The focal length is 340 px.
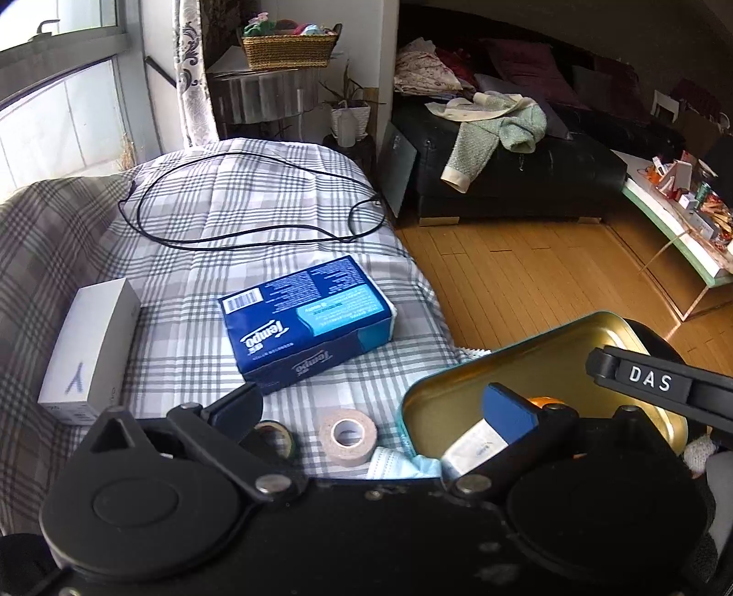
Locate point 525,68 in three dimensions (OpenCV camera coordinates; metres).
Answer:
(0.994, -1.555, 1.724)

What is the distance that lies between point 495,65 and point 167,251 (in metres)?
2.314

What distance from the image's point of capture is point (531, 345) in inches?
13.39

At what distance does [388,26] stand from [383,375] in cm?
117.9

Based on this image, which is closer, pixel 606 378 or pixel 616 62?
pixel 606 378

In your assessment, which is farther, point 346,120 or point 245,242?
point 346,120

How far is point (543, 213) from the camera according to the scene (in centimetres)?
124.1

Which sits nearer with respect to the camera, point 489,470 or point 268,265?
point 489,470

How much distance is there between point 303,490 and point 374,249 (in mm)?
439

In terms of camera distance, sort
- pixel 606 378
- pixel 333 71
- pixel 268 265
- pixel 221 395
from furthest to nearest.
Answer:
pixel 333 71 → pixel 268 265 → pixel 221 395 → pixel 606 378

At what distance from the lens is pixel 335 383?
335mm

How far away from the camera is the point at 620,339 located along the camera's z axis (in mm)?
347

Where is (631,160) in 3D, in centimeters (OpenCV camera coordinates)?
(138.6, -76.8, 135.0)

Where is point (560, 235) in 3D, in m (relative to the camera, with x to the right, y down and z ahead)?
(0.760, -0.272, 1.246)

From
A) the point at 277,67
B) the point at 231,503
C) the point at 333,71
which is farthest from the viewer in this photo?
the point at 333,71

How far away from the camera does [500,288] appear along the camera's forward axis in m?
1.014

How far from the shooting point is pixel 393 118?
3.775ft

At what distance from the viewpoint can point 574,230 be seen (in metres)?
1.284

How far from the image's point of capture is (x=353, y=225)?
1.692ft

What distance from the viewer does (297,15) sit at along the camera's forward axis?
32.74 inches

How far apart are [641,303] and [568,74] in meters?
2.065

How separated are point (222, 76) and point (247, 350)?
803 millimetres

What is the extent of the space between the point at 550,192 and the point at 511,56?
1397mm
